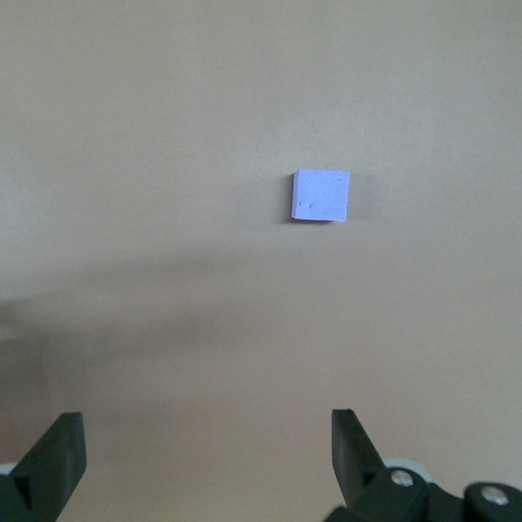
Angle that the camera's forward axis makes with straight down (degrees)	7
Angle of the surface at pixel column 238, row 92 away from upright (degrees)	90
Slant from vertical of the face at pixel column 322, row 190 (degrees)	89
